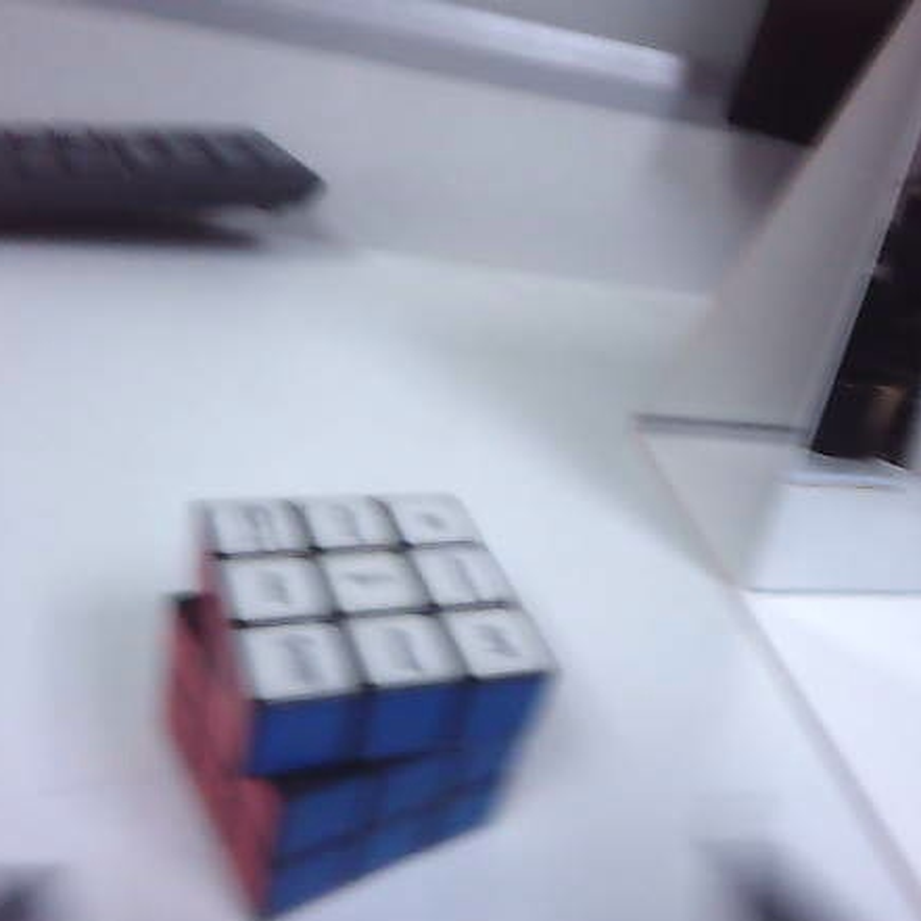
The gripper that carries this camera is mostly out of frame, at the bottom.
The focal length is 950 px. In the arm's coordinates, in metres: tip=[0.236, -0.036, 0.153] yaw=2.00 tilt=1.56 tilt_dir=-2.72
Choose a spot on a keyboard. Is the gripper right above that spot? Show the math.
Keyboard: at (38, 168)
Where the gripper would land: below the image
Offset right in the image ~ -0.172 m
Offset up in the image ~ 0.354 m
Image right, in the arm's axes = (cos(yaw), sin(yaw)) = (cos(2.00), sin(2.00)) = (-0.416, 0.909)
Image up, in the arm's axes = (-sin(yaw), cos(yaw)) = (-0.909, -0.416)
Move = offset right * image right + offset up * image up = -0.172 * (-0.416, 0.909) + 0.354 * (-0.909, -0.416) = (-0.250, -0.304) m
Goal = tip + move = (0.236, -0.036) + (-0.250, -0.304) = (-0.014, -0.340) m
Length of the move = sqrt((-0.250)**2 + (-0.304)**2) = 0.394 m
Lined up (within 0.02 m)? 0.394 >= 0.02, so no
